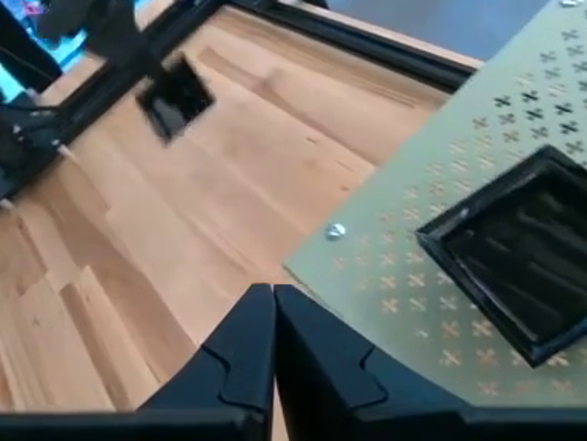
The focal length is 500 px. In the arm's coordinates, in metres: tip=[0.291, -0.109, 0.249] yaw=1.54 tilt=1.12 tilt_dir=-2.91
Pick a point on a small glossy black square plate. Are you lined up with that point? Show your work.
Small glossy black square plate: at (550, 248)
Where the gripper would land if lowered straight down: below the picture
Error right in the picture ≈ 0.069 m
Error up in the picture ≈ 0.049 m
Picture right, in the arm's axes = (cos(yaw), sin(yaw)) = (cos(1.54), sin(1.54)) = (0.031, 1.000)
Picture up, in the arm's axes = (-sin(yaw), cos(yaw)) = (-1.000, 0.031)
Move = error right * picture right + error up * picture up = 0.069 * (0.031, 1.000) + 0.049 * (-1.000, 0.031) = (-0.047, 0.071) m
Goal = tip + move = (0.291, -0.109) + (-0.047, 0.071) = (0.244, -0.038) m
Distance to move = sqrt((-0.047)^2 + 0.071^2) = 0.085 m
Lined up (within 0.02 m)? 0.085 >= 0.02, so no
